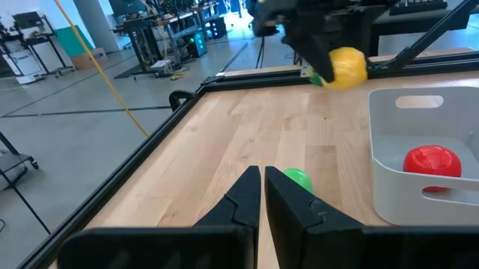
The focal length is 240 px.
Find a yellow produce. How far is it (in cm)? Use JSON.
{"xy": [343, 68], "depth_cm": 26.0}
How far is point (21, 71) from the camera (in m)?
5.045
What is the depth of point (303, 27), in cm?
25.8
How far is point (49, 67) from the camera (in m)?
5.283
